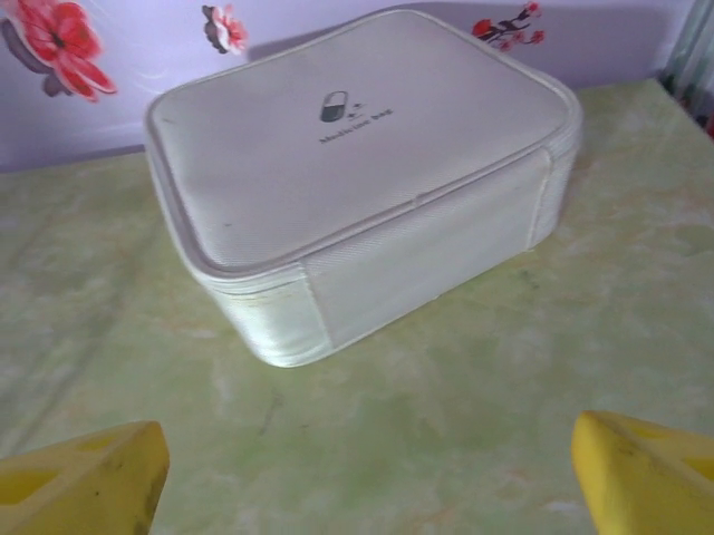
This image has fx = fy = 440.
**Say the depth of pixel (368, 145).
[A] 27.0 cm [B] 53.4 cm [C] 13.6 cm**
A

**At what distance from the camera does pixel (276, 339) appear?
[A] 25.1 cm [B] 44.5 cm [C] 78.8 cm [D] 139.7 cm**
A

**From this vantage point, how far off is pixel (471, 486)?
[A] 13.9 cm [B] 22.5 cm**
B

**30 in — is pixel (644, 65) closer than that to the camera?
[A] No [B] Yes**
B

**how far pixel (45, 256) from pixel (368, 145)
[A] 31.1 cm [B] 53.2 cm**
A

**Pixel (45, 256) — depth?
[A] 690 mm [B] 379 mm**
B

